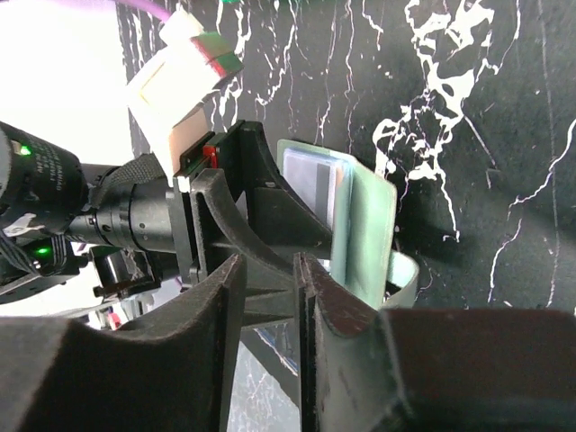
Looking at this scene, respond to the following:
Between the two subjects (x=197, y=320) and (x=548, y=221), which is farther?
(x=548, y=221)

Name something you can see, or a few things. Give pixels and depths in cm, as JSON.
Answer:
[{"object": "holder", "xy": [371, 236], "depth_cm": 23.9}]

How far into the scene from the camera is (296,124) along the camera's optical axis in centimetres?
30.3

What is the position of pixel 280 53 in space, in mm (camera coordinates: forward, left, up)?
(297, 7, 140)

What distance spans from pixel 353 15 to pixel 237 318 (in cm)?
21.3

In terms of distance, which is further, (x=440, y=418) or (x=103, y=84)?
(x=103, y=84)

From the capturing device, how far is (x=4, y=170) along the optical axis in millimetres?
154

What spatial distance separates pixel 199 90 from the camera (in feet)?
0.562

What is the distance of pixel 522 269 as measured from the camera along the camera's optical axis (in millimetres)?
188

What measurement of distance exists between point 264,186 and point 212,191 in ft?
0.269

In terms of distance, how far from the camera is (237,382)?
0.547 metres

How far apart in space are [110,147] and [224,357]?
0.701 metres

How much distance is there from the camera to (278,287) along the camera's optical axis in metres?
0.212

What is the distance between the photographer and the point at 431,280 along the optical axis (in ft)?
0.767

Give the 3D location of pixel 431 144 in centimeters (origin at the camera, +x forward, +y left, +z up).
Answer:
(21.2, -8.6, 4.5)

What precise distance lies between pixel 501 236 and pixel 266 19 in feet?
0.823

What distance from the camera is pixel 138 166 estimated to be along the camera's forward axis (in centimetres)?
23.0

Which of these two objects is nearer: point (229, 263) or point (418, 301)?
point (229, 263)
